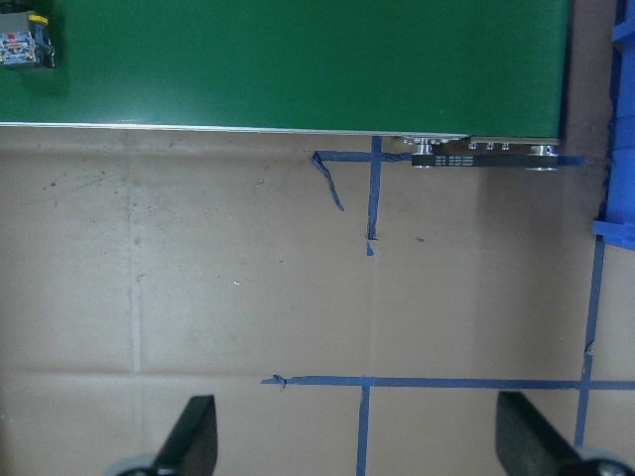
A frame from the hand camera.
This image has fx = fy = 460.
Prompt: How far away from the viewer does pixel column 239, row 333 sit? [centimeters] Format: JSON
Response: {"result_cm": 49.2}

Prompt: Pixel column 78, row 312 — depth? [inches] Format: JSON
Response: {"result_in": 19.2}

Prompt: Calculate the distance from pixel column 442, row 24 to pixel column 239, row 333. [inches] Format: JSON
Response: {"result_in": 13.9}

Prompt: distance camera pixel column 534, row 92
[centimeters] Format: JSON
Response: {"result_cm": 39.2}

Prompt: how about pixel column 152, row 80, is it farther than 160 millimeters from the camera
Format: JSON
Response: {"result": true}

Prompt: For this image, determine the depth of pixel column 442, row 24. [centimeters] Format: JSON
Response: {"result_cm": 38.6}

